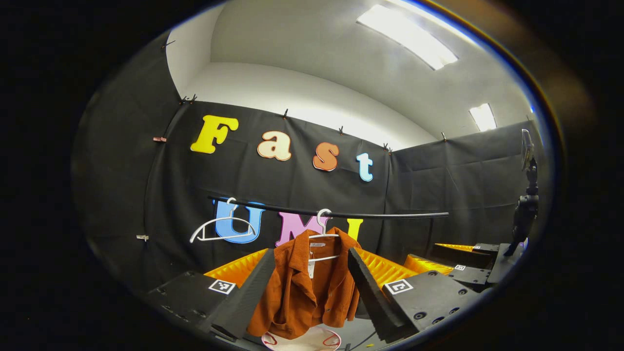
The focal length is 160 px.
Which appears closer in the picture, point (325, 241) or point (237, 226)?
point (325, 241)

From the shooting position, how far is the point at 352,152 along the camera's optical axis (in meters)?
1.242

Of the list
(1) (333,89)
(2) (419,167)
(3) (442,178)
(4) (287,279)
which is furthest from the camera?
(1) (333,89)

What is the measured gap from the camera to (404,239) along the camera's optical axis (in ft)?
3.110

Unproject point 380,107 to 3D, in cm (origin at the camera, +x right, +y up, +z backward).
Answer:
(103.1, 119.8, -195.7)

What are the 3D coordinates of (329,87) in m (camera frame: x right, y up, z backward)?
(0.260, 1.443, -1.842)

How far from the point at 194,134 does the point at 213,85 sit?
113.9cm

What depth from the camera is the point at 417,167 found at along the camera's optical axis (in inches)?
41.18

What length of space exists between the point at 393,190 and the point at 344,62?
6.112 feet

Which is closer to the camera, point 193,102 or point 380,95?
point 193,102

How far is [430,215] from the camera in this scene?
401 mm

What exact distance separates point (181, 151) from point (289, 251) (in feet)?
3.233

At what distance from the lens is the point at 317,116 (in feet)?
5.323

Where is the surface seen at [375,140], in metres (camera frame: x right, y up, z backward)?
(0.665, 0.435, -1.473)

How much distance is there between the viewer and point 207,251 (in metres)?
0.699

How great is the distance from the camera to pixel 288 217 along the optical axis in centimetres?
93.5

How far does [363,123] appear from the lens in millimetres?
1757

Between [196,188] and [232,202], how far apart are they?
43.1 cm

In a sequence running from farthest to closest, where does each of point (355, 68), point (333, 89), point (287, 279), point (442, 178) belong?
point (333, 89)
point (355, 68)
point (442, 178)
point (287, 279)

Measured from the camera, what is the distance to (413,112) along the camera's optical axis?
78.09 inches

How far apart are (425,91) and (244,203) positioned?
2.577 m

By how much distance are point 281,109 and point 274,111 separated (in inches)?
2.43

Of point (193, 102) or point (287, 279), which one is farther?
point (193, 102)
